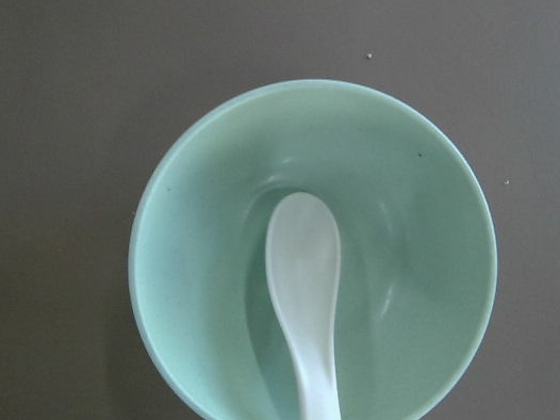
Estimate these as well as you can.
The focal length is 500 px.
Input: For this image, determine the depth of the spot at pixel column 404, row 287. (in metres)
Output: It's 0.222 m away.
Input: Is it the spot at pixel column 465, row 50 or the spot at pixel column 400, row 419 that's farther from the camera?
Output: Looks like the spot at pixel column 465, row 50.
Input: How far does the spot at pixel column 115, row 145 lie from the point of view of this shot, in metres?
Output: Around 0.229 m.
Input: How far into the scene is the spot at pixel column 466, row 107, counting from the camera, in metres?
Output: Estimated at 0.244 m.
Input: what depth is the spot at pixel column 112, row 243 at
(in metres)
Output: Somewhere near 0.227 m.
Input: Please report the distance between the lens and the spot at pixel column 58, row 29. (in metres)
Output: Close to 0.228 m.
